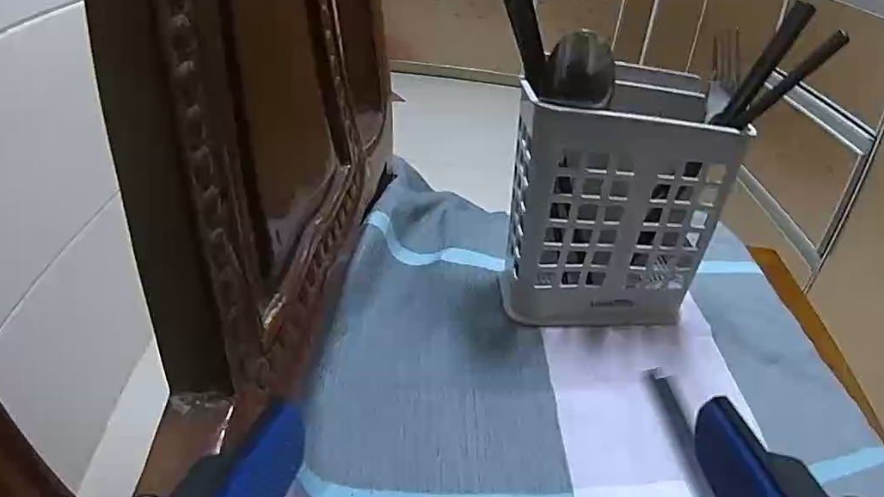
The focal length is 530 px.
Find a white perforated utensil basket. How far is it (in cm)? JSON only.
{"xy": [616, 199], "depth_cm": 31.1}
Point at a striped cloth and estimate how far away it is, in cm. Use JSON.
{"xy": [483, 456], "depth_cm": 26.8}
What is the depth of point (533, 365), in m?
0.329
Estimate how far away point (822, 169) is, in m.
0.812
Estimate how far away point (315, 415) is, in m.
0.268
